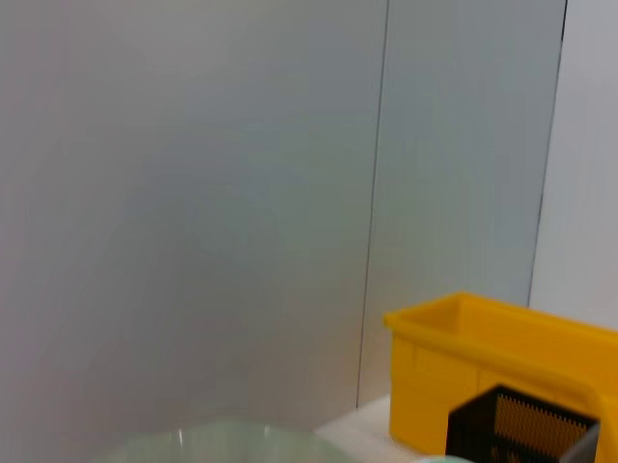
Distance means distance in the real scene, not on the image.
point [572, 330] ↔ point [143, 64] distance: 43.3 cm
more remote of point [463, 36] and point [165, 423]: point [463, 36]
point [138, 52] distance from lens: 37.2 cm
